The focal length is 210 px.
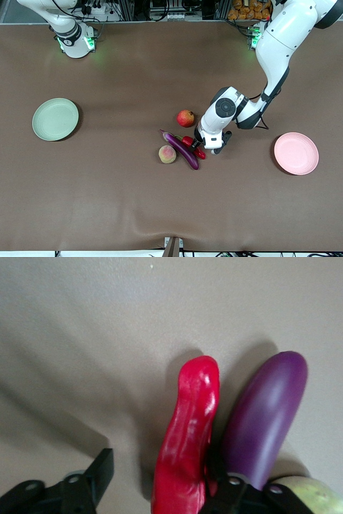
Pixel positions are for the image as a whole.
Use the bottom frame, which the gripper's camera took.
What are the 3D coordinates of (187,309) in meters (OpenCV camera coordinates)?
(0.009, -0.052, 0.138)

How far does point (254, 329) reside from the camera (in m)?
0.15

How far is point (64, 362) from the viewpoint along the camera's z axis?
134 millimetres

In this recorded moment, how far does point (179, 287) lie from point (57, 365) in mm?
94

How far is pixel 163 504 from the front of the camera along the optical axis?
0.470 ft

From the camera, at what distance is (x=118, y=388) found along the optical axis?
145mm

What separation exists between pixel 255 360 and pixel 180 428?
0.256 feet

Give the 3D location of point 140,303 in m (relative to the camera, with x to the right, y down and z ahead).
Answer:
(-0.021, -0.054, 0.132)

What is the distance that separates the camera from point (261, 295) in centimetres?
14.3

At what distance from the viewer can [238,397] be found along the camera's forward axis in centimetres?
16.2

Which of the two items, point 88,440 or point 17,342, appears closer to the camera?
point 17,342

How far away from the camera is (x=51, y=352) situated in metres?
0.13

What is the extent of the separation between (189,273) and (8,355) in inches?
4.92

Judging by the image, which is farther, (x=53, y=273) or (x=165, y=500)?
(x=165, y=500)

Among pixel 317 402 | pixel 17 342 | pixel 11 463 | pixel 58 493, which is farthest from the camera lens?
pixel 317 402

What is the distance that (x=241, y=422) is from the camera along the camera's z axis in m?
0.14

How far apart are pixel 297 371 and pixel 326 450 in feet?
0.37
